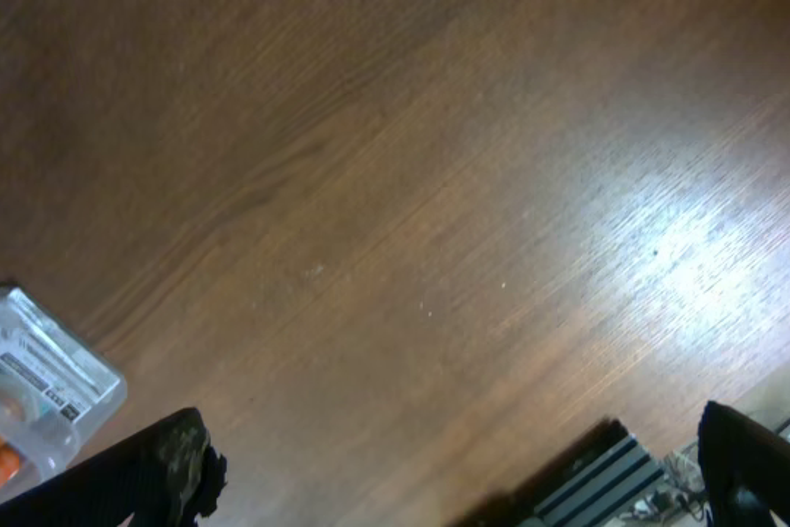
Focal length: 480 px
Operator: how far do the fingers have to go forward to get to the container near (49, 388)
No need to be exact. Use a full sentence.
Robot: Looking down the gripper's axis, the fingertips are behind the container by 158 millimetres.
Operator: Should the jaws be shifted right to match up with the container?
Robot: No.
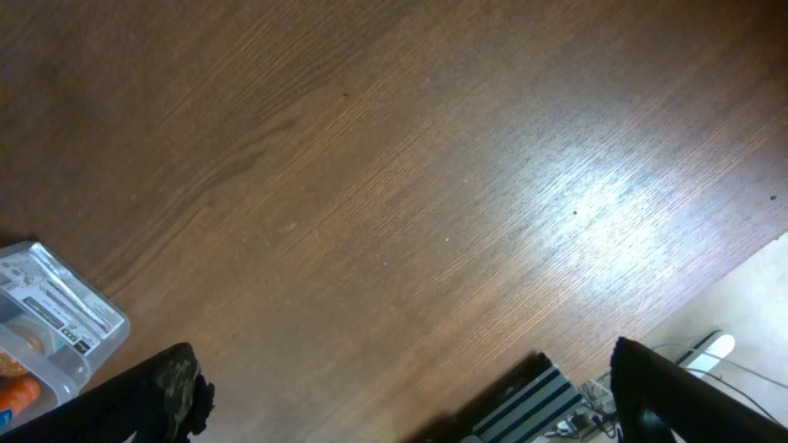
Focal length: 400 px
Operator: how far do the fingers have to go forward to get to the container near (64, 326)
No need to be exact. Use a full sentence.
Robot: Looking down the gripper's axis, the fingertips are behind the container by 158 millimetres.
Operator: Should the jaws be shifted right to match up with the ribbed black strip near (548, 379)?
Robot: Yes.
